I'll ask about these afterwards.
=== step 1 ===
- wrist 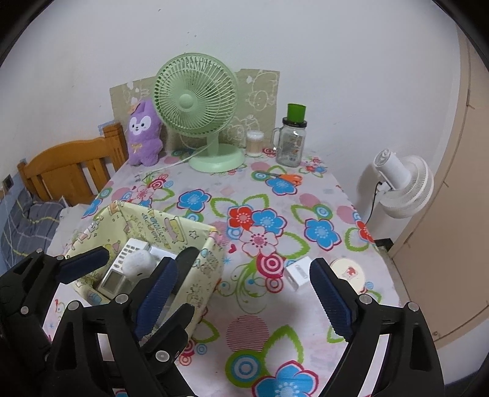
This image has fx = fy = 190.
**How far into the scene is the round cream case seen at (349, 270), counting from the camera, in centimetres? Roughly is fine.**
27 cm

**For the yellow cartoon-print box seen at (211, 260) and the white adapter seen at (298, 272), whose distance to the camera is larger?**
the white adapter

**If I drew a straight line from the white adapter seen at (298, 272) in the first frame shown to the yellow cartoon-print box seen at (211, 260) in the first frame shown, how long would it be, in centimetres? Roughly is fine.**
13 cm

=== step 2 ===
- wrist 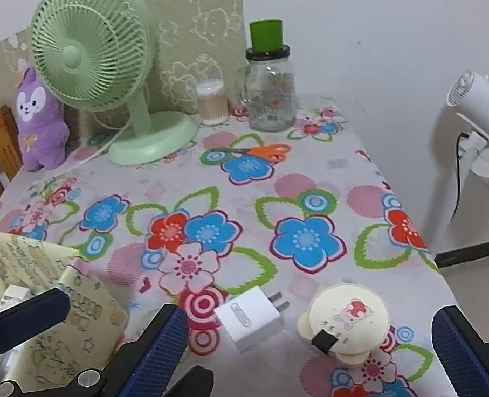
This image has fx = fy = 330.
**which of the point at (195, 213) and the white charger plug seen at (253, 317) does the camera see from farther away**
the point at (195, 213)

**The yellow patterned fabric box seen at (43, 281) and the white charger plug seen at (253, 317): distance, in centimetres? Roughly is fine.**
22 cm

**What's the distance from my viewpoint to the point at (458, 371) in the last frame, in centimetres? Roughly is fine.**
7 cm

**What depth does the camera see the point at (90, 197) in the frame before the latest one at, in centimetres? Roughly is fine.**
71 cm

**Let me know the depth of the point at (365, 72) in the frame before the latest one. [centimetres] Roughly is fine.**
43 cm

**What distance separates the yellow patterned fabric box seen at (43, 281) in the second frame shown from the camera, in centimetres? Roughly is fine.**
29 cm

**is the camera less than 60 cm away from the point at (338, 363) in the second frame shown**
yep

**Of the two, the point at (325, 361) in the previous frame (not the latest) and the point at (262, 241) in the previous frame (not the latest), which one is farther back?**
the point at (262, 241) in the previous frame (not the latest)

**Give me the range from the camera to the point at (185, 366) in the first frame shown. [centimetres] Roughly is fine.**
17 cm

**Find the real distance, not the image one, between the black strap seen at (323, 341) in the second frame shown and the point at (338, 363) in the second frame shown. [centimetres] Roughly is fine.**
2 cm

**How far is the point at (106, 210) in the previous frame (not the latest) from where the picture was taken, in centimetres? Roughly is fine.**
25 cm

